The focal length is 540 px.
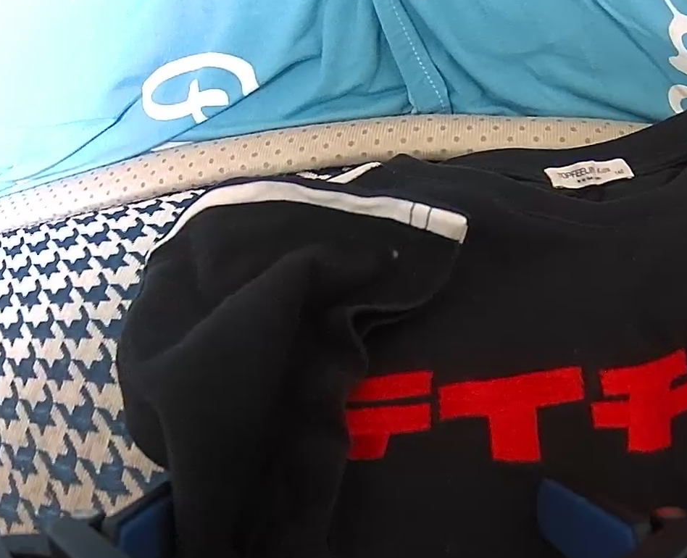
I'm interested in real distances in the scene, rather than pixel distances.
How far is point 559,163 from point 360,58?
0.379ft

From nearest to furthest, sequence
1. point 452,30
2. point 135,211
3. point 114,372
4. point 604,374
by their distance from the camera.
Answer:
point 604,374 → point 114,372 → point 452,30 → point 135,211

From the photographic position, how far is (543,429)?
14.8 centimetres

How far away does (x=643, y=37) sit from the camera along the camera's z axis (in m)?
0.233

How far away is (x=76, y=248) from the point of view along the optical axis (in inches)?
11.01

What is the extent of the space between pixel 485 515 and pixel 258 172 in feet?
0.677

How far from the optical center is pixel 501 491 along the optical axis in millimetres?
139

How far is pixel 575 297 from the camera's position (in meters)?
0.176

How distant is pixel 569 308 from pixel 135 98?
0.891 ft

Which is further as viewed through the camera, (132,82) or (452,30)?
(132,82)

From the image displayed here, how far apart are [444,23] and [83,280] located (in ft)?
0.733

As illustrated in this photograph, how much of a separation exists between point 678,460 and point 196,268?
0.548 ft

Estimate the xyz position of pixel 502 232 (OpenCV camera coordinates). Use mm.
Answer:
(60, -19, 200)

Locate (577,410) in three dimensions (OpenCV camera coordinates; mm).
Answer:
(71, 39, 149)

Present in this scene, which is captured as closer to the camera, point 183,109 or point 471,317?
point 471,317

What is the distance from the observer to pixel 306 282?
164 millimetres

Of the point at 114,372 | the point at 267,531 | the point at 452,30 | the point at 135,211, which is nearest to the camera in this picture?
the point at 267,531

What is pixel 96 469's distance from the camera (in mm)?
178

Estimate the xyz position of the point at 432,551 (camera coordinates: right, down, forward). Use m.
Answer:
(0.024, 0.073, 0.131)

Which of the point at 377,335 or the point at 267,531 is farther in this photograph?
the point at 377,335

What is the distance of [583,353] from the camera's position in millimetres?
161

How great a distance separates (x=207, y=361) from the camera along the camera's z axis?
0.138 m

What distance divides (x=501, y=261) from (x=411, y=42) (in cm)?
13.6
